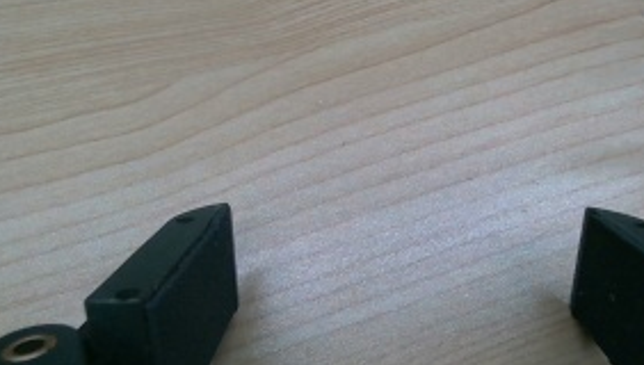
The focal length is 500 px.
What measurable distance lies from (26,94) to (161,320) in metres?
0.108

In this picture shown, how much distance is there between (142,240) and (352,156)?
55mm

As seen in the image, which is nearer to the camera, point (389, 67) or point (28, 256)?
point (28, 256)

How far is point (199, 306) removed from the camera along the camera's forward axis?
7.7 centimetres

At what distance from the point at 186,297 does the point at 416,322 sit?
0.175 ft

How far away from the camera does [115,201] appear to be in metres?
0.125

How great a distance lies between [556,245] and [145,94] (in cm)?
11.4

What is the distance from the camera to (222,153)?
0.427 ft

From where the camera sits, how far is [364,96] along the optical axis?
137 millimetres

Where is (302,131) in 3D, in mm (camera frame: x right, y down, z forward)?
(-5, -13, 132)

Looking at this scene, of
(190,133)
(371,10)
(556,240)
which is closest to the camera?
(556,240)

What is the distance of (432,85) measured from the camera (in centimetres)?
13.8

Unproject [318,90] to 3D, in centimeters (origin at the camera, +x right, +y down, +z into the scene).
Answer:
(-0.1, -2.5, 13.9)

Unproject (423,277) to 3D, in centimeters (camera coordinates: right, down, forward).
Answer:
(2.3, 2.1, 11.0)

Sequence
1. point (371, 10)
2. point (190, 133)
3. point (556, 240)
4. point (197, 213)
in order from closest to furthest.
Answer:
1. point (197, 213)
2. point (556, 240)
3. point (190, 133)
4. point (371, 10)

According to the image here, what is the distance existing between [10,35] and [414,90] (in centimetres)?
12.1

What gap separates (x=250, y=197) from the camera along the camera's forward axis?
12.3 cm

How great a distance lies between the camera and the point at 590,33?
0.145 metres

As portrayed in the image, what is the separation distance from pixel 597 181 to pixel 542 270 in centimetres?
2.9

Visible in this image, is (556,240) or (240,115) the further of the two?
(240,115)

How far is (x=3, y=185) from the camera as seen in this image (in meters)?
0.129

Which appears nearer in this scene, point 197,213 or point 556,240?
point 197,213

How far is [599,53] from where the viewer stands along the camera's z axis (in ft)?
0.460
